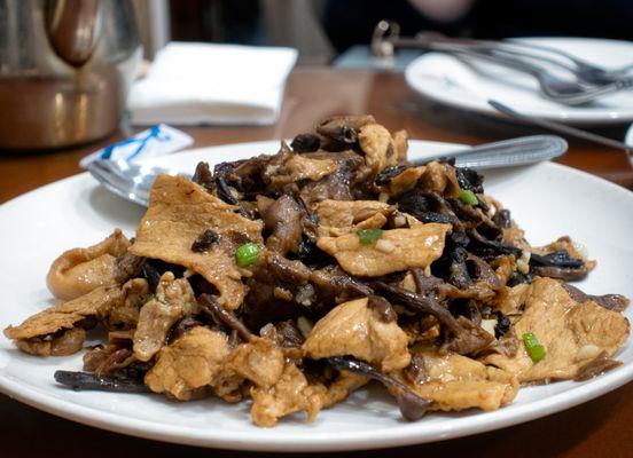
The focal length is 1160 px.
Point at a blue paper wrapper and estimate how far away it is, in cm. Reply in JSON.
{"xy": [143, 145], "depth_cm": 61.2}
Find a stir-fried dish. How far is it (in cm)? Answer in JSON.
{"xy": [326, 285], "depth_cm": 39.8}
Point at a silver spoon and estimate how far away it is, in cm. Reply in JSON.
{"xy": [466, 156], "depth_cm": 52.7}
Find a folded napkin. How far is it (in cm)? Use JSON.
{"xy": [212, 85], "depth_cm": 73.6}
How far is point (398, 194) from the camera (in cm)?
45.2
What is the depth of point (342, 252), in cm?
40.4
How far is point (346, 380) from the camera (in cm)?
37.6
